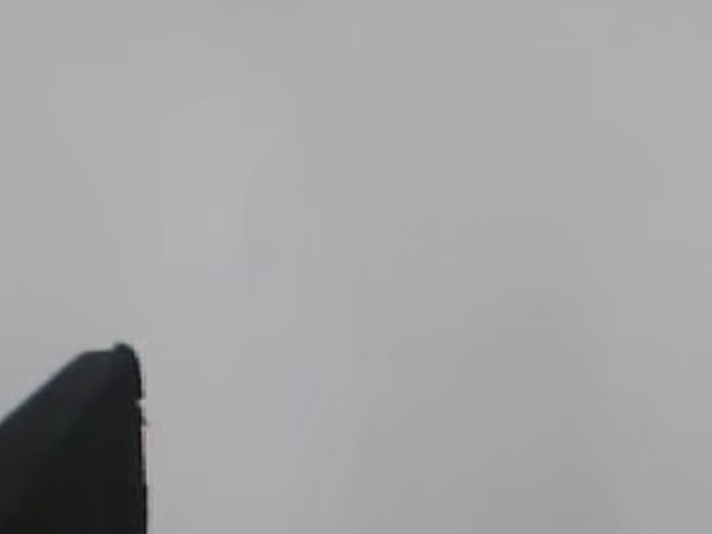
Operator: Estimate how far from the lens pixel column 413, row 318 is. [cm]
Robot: About 39.0 centimetres.
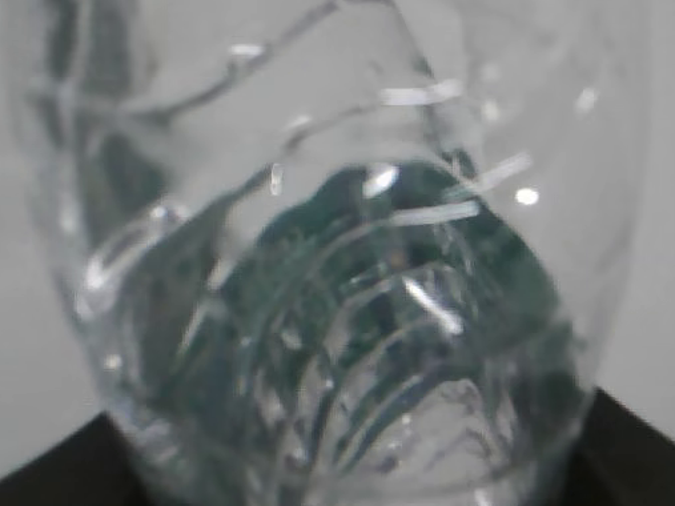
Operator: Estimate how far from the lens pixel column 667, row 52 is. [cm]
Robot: About 46.6 centimetres.
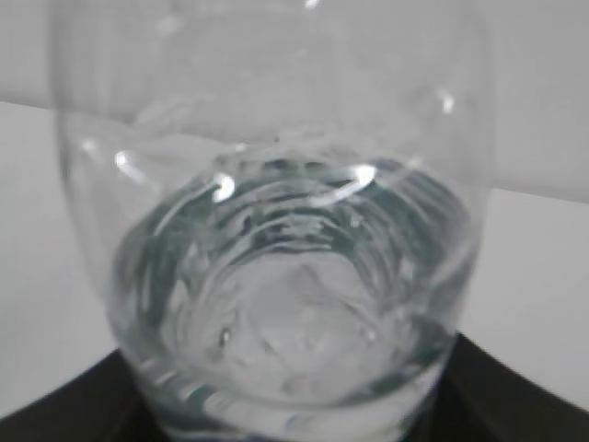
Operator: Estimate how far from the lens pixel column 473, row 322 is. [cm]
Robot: About 31.1 centimetres.
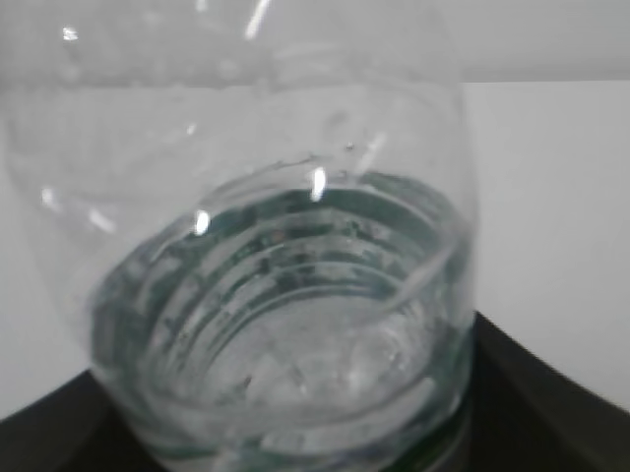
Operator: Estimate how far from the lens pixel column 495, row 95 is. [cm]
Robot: About 30.8 centimetres.
